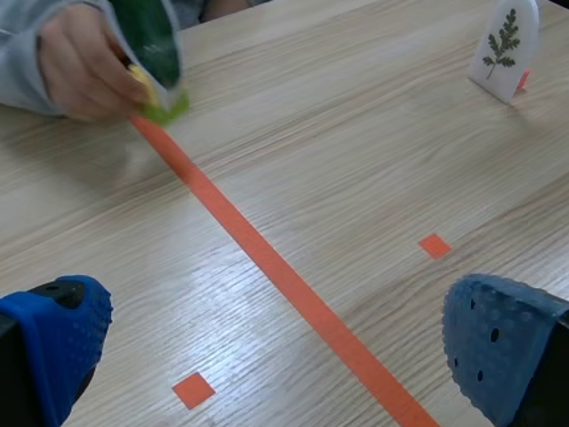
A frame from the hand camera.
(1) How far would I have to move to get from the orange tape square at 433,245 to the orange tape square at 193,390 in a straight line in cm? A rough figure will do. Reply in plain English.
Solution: Looks like 22 cm.
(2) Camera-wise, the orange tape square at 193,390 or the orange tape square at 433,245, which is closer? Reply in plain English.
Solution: The orange tape square at 193,390, it seems.
